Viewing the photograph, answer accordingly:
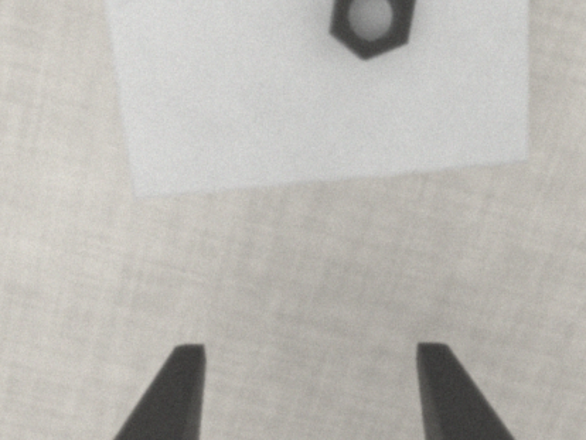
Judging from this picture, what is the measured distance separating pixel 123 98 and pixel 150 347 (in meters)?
0.077

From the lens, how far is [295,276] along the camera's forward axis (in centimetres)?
17.9

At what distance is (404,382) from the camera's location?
0.187m

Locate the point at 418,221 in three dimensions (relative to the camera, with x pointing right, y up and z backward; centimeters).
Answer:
(3.1, 0.0, -17.7)

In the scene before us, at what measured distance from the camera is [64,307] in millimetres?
179

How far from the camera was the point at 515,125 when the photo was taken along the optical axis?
0.132 metres

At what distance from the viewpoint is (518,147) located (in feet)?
0.437

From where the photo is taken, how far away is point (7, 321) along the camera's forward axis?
0.179m

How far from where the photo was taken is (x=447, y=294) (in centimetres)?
18.2

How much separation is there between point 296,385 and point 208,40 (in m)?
0.096

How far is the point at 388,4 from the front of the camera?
0.415 ft

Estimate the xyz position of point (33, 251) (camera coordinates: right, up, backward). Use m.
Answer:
(-0.064, -0.008, -0.175)
